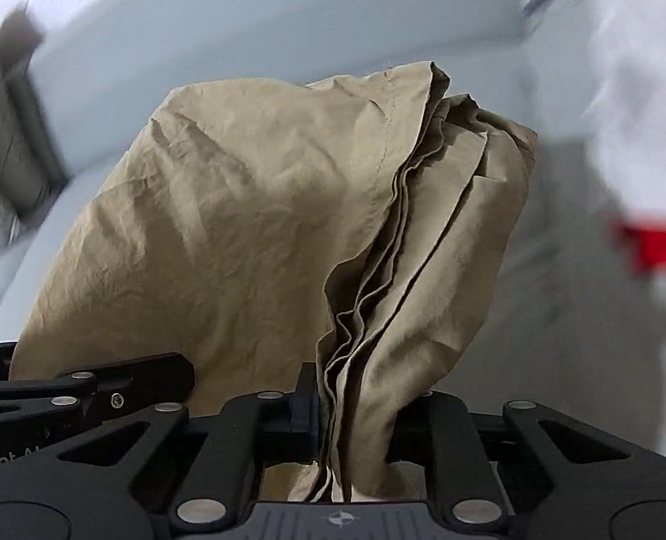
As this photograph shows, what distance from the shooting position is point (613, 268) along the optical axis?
0.886 ft

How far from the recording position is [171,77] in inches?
24.46

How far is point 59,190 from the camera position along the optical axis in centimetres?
81.7

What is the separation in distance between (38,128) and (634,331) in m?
0.946

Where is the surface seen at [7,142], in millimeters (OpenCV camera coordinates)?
(-628, -239, 731)

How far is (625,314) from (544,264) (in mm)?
67

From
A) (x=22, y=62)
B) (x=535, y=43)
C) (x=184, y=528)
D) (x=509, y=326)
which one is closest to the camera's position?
(x=184, y=528)

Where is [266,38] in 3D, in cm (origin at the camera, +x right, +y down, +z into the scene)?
(-8.7, -29.8, 55.5)

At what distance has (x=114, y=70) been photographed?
0.637 metres

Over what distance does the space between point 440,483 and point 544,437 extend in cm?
2.4

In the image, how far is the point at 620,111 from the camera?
308 mm

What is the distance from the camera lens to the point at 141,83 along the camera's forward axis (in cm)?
63.8

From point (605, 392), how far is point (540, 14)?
43.4 cm

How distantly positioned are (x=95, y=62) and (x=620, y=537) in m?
0.809

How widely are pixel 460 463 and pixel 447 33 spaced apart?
539 mm

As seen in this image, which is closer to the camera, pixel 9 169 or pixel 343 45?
pixel 343 45

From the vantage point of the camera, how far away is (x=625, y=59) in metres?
0.310

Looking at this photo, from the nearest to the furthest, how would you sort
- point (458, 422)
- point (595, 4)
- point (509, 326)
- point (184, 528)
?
point (184, 528), point (458, 422), point (509, 326), point (595, 4)

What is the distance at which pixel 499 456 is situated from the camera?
0.272ft

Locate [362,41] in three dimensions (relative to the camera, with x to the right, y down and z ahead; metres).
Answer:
(0.034, -0.278, 0.529)

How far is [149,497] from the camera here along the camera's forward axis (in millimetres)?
63

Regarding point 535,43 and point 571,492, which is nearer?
point 571,492

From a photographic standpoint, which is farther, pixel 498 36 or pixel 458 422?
pixel 498 36
